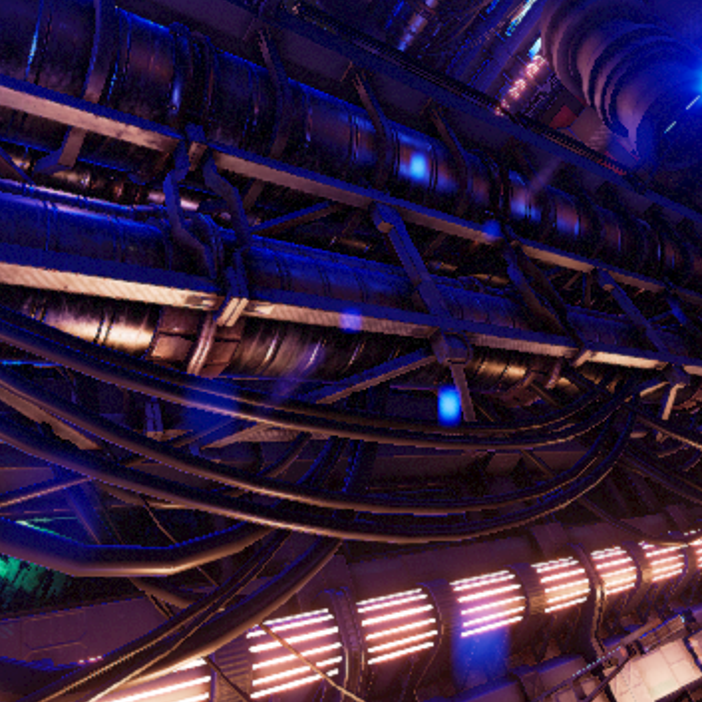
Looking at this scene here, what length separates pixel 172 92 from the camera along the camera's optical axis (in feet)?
22.1

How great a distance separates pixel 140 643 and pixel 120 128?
447cm

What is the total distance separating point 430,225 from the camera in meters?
8.68

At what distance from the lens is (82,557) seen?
4.85m

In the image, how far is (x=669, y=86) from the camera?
1411cm

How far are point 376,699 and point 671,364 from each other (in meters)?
6.34

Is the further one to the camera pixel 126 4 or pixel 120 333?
pixel 126 4

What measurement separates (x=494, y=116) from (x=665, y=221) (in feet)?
17.6

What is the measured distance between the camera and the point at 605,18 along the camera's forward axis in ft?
57.5

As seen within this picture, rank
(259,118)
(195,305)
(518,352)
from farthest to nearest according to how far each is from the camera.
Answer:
(518,352)
(259,118)
(195,305)

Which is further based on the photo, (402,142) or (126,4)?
(402,142)

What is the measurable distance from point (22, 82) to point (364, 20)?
3920cm

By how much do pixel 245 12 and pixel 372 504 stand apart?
612 centimetres

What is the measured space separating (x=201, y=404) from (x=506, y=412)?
6.03 meters

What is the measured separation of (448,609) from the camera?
914 cm

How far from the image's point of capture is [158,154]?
277 inches

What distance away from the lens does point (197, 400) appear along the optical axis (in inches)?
202

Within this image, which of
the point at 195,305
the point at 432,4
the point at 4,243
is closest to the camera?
the point at 4,243

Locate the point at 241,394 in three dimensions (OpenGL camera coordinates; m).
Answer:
(-0.88, -0.32, -5.63)

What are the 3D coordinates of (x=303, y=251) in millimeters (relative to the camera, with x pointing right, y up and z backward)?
(-571, 1329, -8229)

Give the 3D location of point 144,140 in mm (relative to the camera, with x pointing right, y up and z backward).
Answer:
(-2029, 2148, -6445)

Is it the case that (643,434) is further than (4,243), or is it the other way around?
(643,434)

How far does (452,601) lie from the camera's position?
30.3ft
